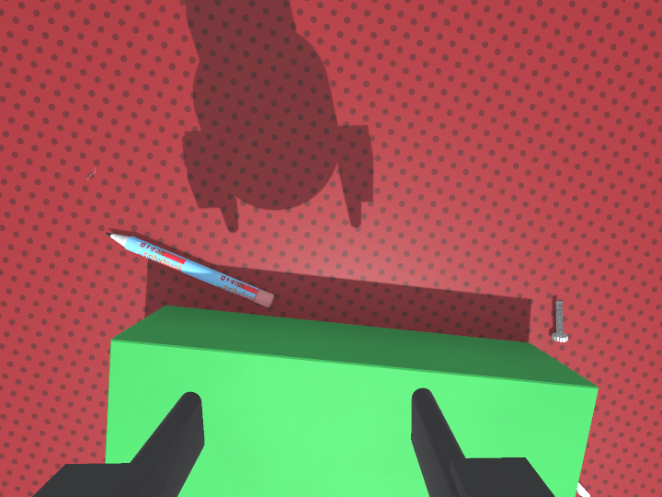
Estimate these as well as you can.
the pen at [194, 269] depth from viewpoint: 22 cm
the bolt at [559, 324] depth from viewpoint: 23 cm
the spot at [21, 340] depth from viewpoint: 23 cm
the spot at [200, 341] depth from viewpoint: 18 cm
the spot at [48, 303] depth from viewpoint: 23 cm
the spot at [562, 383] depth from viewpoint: 18 cm
